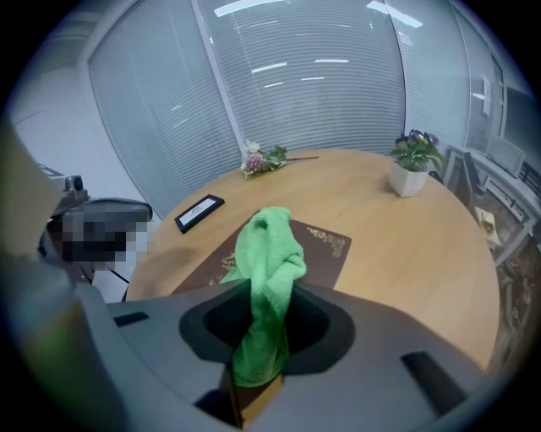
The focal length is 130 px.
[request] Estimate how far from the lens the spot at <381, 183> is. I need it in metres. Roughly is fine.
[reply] Its depth is about 0.27 metres.
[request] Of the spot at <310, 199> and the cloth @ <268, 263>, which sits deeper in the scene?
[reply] The spot at <310, 199> is further.
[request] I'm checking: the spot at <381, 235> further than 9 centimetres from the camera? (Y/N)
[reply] Y
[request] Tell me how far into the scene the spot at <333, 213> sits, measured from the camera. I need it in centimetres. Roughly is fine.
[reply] It's roughly 24 centimetres from the lens.
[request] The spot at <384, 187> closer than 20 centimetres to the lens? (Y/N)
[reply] N
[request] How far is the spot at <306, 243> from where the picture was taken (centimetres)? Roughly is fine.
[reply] Looks like 15 centimetres.
